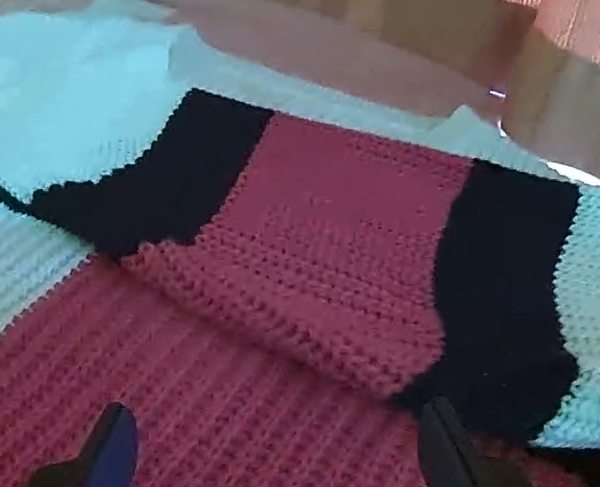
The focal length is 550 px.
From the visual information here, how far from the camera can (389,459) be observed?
0.15 meters

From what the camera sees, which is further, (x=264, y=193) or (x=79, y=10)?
(x=79, y=10)

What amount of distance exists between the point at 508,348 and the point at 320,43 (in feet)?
0.96

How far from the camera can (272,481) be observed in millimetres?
136

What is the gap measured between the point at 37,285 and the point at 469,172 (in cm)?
19.7

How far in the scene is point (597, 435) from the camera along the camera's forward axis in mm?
144

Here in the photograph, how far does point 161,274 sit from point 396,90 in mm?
235

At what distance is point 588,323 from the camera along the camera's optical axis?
18.4 centimetres

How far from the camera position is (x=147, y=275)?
18.0 centimetres

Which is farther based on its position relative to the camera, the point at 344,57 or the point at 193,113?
the point at 344,57

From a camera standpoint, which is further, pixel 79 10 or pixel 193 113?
pixel 79 10

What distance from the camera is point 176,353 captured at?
0.16 metres

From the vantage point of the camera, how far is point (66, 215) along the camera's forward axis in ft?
0.65

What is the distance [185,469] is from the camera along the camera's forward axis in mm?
134

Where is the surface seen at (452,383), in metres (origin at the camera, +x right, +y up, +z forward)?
(0.048, -0.043, 0.163)

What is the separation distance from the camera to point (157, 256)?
0.19 metres

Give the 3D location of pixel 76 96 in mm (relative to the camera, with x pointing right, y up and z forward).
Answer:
(-120, 81, 271)

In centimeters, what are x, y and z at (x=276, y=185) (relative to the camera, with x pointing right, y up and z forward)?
(-1.0, 2.5, 23.5)

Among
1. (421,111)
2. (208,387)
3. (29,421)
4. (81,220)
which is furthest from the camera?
(421,111)

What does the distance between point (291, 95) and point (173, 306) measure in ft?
0.59

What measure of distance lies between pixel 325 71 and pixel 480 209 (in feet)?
0.56

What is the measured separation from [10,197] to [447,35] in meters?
0.32

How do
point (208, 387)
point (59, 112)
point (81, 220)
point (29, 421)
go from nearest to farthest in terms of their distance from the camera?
point (29, 421), point (208, 387), point (81, 220), point (59, 112)
